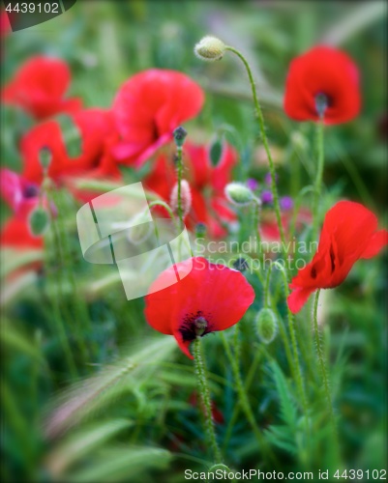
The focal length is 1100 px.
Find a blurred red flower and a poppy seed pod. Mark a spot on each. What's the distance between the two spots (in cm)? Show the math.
Blurred red flower: at (196, 299), depth ≈ 64.2 cm
Poppy seed pod: at (266, 326), depth ≈ 69.0 cm
Gap across the image ≈ 4.8 cm
Depth gap = 69.0 − 64.2 = 4.8 cm
Straight-line distance = √(gap across the image² + depth gap²) = √(4.8² + 4.8²) = 6.8 cm
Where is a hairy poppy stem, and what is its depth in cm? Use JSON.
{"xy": [264, 142], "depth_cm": 68.3}
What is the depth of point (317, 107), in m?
0.77
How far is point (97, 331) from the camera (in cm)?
92.7
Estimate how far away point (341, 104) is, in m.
0.79
